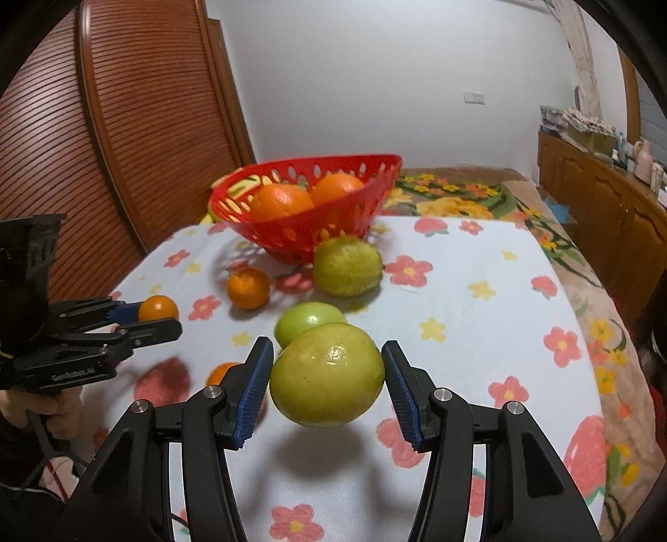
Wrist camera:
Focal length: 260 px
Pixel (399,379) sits 8.9 centimeters from the camera.
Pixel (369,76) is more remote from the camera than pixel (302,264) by 117.9 centimeters.
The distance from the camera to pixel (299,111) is 181.4 centimeters.
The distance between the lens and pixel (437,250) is 28.8 centimeters.
